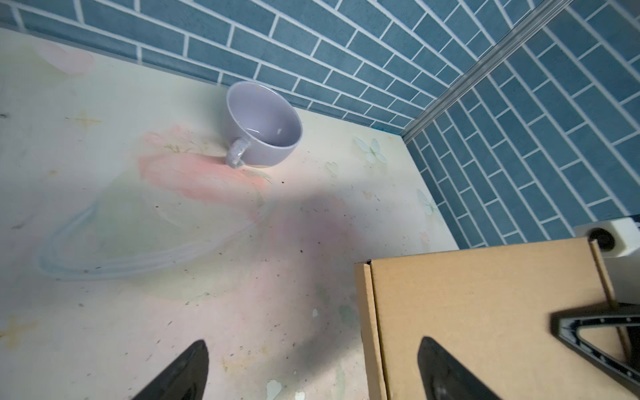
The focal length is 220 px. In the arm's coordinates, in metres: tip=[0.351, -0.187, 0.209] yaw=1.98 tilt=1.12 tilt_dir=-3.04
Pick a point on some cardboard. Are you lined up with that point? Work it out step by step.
Cardboard: at (478, 299)
Where the gripper would land if it went straight down: (205, 363)
Gap right in the image: about 0.158 m
Gap up in the image: about 0.038 m
Image right, in the arm's axes = (cos(yaw), sin(yaw)) = (cos(1.98), sin(1.98)) = (-0.398, 0.917)
Image up, in the arm's axes = (-sin(yaw), cos(yaw)) = (-0.917, -0.398)
Move = gap right * image right + gap up * image up = 0.158 * (-0.398, 0.917) + 0.038 * (-0.917, -0.398) = (-0.098, 0.130) m
New position = tip + move = (0.351, -0.187) + (-0.098, 0.130) = (0.253, -0.057) m
Length of the move = sqrt((-0.098)^2 + 0.130^2) = 0.163 m
Lined up (within 0.02 m)? 0.163 >= 0.02, so no
